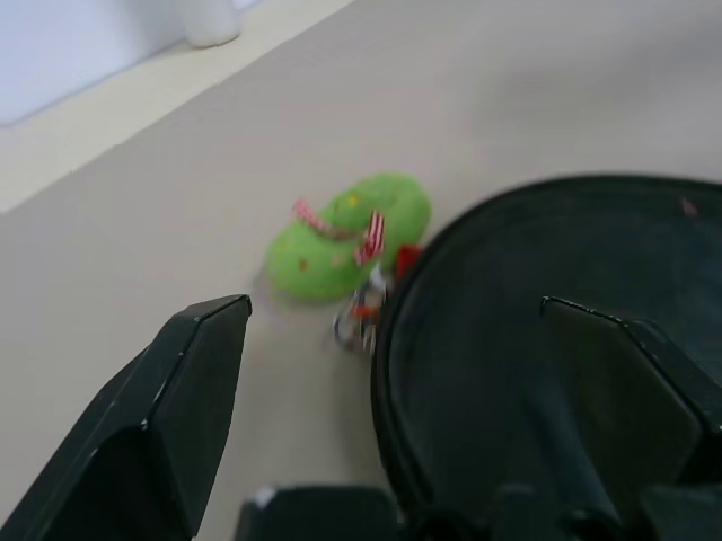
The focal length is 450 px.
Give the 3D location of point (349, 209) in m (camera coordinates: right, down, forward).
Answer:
(-0.005, -0.029, 0.204)

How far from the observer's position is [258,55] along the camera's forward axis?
0.444 m

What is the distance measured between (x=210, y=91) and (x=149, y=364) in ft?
1.266

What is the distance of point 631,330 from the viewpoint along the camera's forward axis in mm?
75

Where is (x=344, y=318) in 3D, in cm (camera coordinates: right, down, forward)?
(-0.6, 1.8, 17.7)

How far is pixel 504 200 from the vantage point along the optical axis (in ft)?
0.611

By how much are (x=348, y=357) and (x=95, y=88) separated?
0.499m

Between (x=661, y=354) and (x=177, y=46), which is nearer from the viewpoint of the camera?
(x=661, y=354)

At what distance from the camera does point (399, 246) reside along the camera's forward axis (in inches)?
7.44

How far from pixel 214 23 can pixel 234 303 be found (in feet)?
1.869

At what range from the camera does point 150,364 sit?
67 mm

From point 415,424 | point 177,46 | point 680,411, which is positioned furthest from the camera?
point 177,46

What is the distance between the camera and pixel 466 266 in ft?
0.559

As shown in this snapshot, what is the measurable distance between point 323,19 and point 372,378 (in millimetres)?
471

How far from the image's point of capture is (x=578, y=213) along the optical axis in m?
0.178

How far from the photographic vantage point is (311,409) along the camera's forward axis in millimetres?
148

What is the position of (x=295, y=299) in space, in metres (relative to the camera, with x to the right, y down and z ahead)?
(-0.028, 0.011, 0.189)

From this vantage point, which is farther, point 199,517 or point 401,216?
point 401,216

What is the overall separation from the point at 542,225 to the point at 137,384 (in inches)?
6.26

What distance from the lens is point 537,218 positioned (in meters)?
0.180

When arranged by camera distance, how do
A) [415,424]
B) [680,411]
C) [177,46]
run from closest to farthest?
[680,411] < [415,424] < [177,46]

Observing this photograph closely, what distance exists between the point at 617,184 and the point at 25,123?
0.535m

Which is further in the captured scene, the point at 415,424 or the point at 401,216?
the point at 401,216
